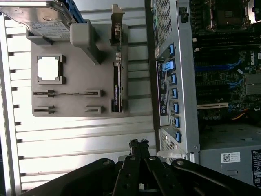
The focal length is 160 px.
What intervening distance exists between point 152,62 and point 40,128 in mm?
296

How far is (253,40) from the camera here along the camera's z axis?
345mm

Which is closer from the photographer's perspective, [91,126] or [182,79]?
[182,79]

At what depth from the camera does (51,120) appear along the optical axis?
0.368 meters

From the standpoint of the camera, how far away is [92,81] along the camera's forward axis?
0.360m

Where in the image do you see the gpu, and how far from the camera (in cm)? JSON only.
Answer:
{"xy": [117, 87], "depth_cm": 28.7}

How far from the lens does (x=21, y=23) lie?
0.864 feet

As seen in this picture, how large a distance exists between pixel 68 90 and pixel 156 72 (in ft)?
0.655

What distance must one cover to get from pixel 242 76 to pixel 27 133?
0.505 metres

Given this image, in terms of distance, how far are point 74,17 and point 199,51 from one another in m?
0.254

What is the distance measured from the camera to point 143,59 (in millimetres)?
366

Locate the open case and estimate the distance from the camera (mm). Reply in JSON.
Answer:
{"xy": [185, 135], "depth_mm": 202}

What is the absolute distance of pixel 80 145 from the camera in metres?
0.371

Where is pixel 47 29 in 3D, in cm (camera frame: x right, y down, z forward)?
(-15.0, -12.8, 28.9)

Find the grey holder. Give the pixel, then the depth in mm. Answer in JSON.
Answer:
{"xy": [81, 76], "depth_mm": 360}

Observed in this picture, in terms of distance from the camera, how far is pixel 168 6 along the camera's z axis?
230 millimetres

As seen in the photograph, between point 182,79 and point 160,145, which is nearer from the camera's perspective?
point 182,79

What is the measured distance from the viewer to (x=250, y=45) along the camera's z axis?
34.3cm

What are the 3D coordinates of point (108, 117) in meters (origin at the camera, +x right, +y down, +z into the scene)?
(-0.049, 0.041, 0.370)
